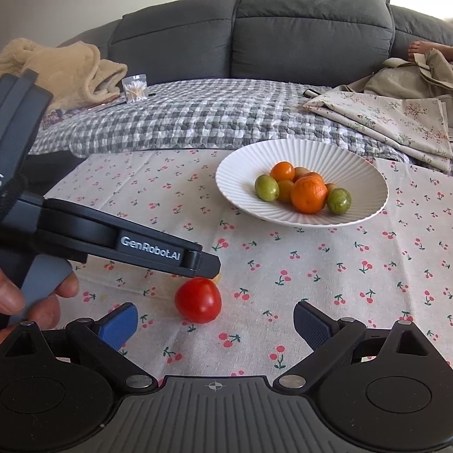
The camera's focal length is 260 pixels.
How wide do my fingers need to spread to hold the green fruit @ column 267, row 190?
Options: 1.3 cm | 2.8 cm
2.8 cm
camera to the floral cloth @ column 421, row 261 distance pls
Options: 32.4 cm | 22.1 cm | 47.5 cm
22.1 cm
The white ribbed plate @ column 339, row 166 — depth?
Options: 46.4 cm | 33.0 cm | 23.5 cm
33.0 cm
